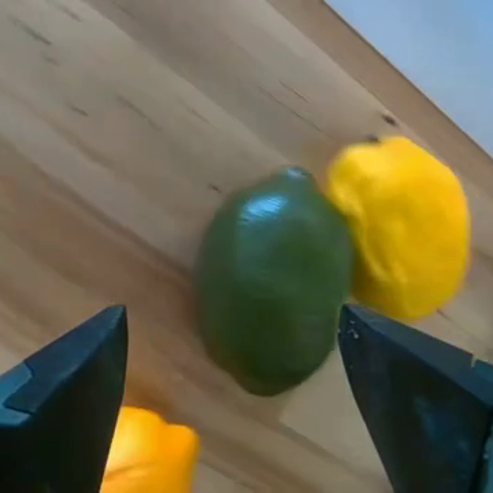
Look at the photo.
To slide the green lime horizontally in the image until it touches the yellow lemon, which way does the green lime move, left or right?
right
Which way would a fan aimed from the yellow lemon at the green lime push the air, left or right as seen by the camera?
left
